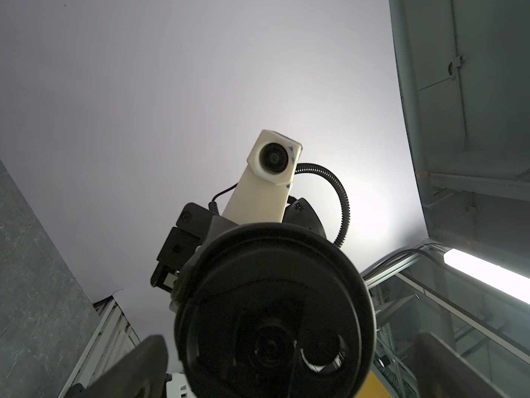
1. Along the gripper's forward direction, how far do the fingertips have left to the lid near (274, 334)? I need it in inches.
0.2
